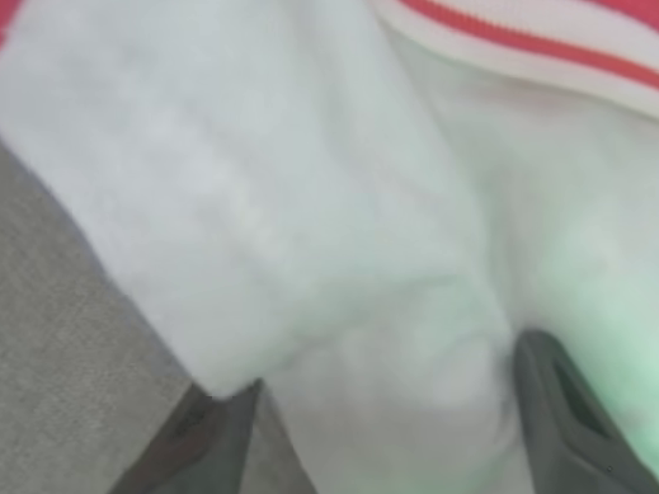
From where the picture was taken, pixel (x=533, y=347) is about 3.7 in away.
From where the picture was taken, pixel (x=596, y=413) is about 3.3 in away.
From where the picture was taken, pixel (x=626, y=266) is about 3.6 in away.
From where the picture was taken, pixel (x=594, y=485) is about 2.9 in away.
From where the picture was taken, pixel (x=264, y=436) is about 4.8 in away.
From where the picture was taken, pixel (x=170, y=404) is about 5.0 in away.
The distance between the lens and pixel (x=592, y=404) is 3.3 in.
Taking depth into account, pixel (x=592, y=404) and pixel (x=626, y=266) are 0.9 in apart.
